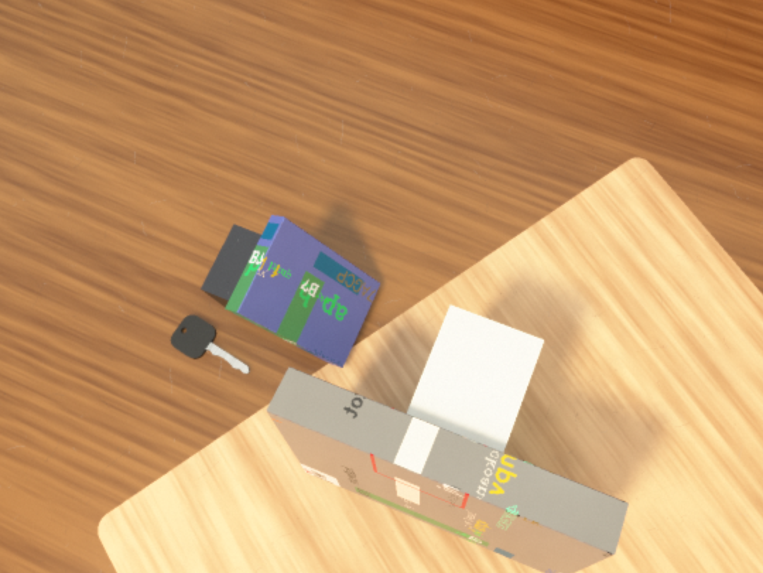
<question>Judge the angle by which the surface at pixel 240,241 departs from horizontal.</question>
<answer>0°.</answer>
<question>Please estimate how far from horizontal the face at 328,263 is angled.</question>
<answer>56°.</answer>
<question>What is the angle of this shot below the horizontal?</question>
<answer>73°.</answer>
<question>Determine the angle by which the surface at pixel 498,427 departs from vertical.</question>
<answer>90°.</answer>
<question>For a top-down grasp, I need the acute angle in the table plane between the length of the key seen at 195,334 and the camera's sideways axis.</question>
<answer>33°.</answer>
